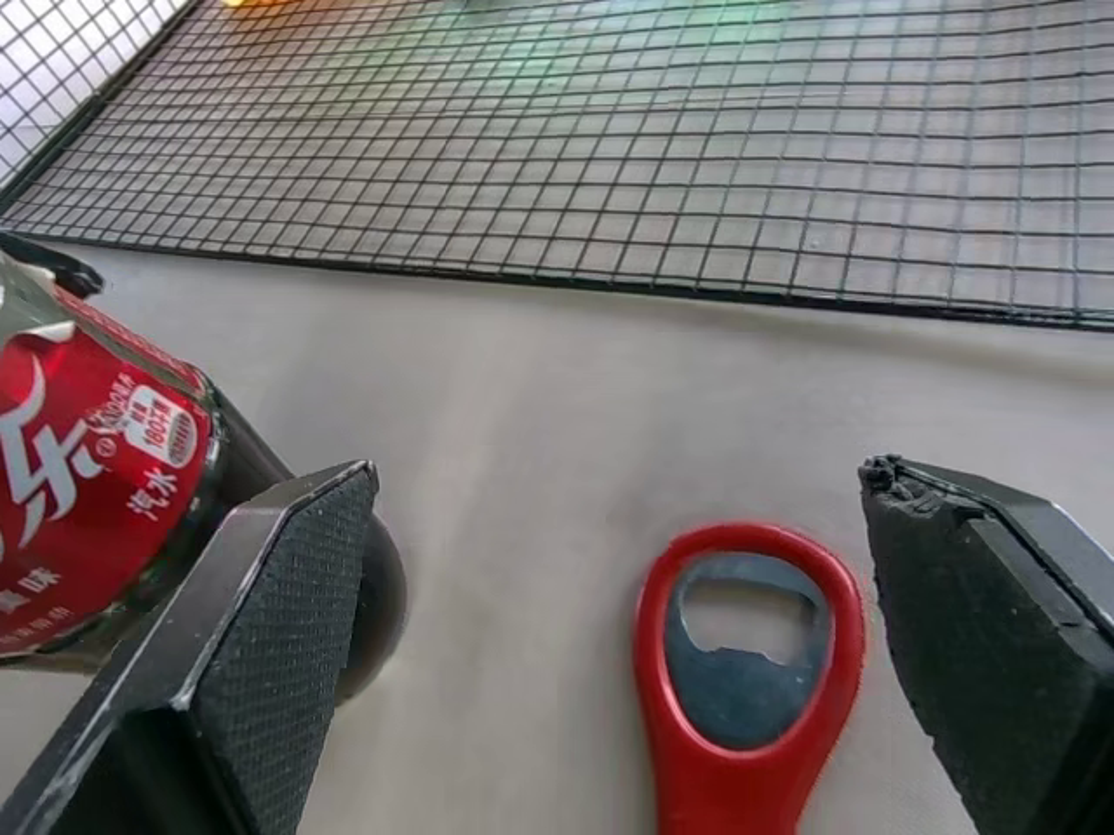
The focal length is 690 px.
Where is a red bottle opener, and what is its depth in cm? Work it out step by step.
Pixel: (744, 726)
Edges: (637, 679), (858, 679)
Span in pixels = 858 − 637 = 221 px
True span ≈ 4.4 cm
Depth = focal length × true span ÷ span in pixels = 690 × 4.4 ÷ 221 = 13.7 cm
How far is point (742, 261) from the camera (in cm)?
20.3
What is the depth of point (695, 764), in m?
0.136
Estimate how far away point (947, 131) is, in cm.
20.8
